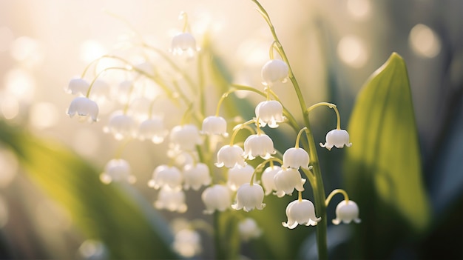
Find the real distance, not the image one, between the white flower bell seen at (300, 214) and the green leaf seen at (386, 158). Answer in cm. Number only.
6.6
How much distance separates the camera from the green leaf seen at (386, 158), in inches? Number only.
8.7
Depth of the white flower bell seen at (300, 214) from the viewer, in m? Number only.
0.163
